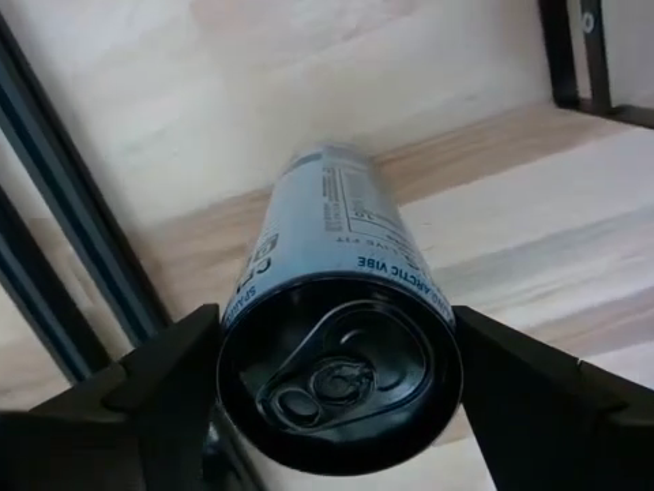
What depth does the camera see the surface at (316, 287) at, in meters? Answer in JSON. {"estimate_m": 0.088}
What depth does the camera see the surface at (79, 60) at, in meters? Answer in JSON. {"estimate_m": 0.173}
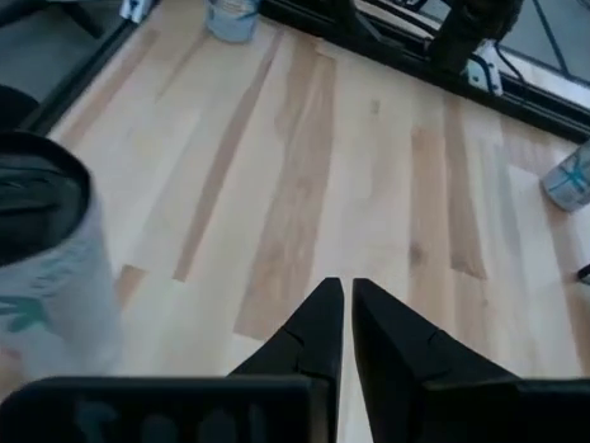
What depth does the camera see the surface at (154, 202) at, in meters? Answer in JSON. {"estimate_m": 0.327}
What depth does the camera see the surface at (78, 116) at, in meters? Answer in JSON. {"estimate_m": 0.351}
